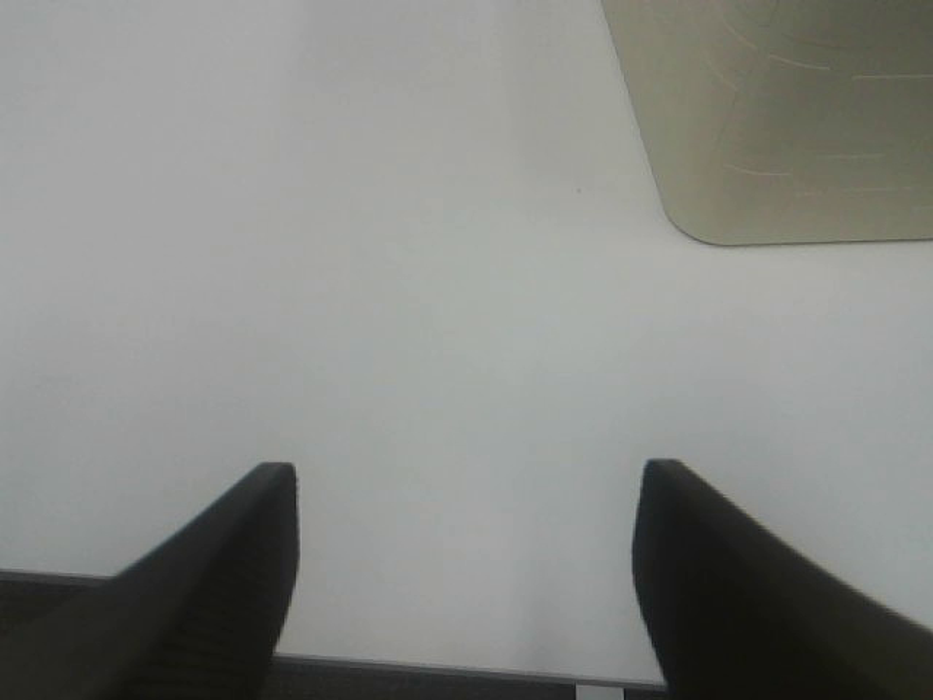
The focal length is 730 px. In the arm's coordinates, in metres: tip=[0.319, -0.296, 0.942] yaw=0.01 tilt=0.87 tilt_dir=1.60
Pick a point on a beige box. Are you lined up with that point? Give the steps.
Beige box: at (787, 123)
Going straight down, the gripper lands at: (460, 647)
Error right in the image ≈ 0.153 m
Error up in the image ≈ 0.219 m
Image right, in the arm's axes = (cos(yaw), sin(yaw)) = (cos(0.01), sin(0.01)) = (1.000, 0.010)
Image up, in the arm's axes = (-sin(yaw), cos(yaw)) = (-0.010, 1.000)
Move = error right × image right + error up × image up = 0.153 × (1.000, 0.010) + 0.219 × (-0.010, 1.000) = (0.151, 0.221) m
Target = tip + move = (0.319, -0.296) + (0.151, 0.221) = (0.470, -0.075) m
Distance to move = √(0.151² + 0.221²) = 0.268 m
Lined up (within 0.02 m)? 0.268 ≥ 0.02, so no
